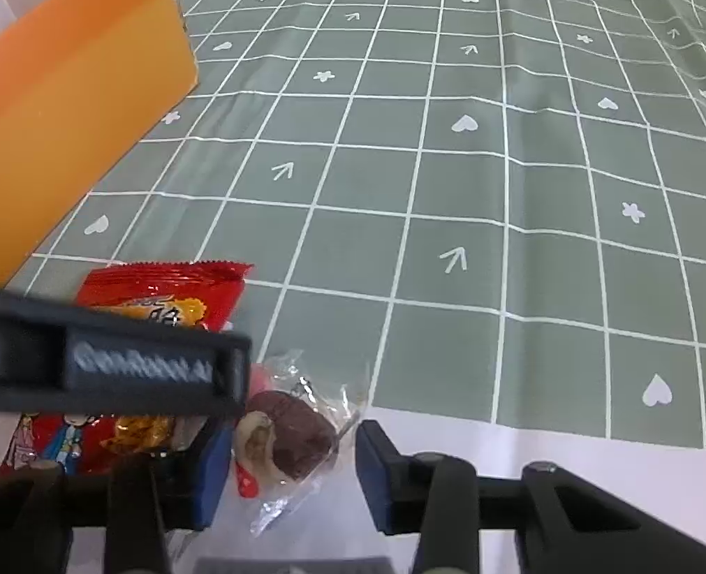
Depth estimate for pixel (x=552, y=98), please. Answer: 30.1 centimeters or so.
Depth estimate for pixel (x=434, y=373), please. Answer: 20.0 centimeters or so.
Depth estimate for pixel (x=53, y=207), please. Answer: 26.3 centimeters or so.
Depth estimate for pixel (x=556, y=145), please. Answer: 27.3 centimeters or so.
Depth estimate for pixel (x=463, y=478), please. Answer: 8.7 centimeters or so.
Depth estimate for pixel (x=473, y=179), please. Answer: 26.0 centimeters or so.
